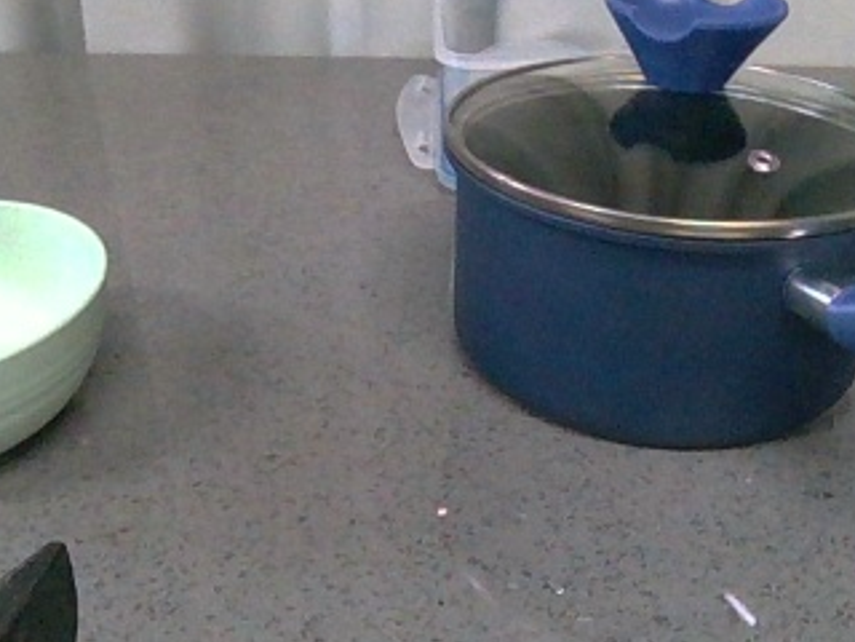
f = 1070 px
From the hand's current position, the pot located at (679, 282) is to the right.
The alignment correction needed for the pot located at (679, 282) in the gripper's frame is 7.7 centimetres right and 8.2 centimetres down.
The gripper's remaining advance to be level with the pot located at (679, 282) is 21.9 centimetres.
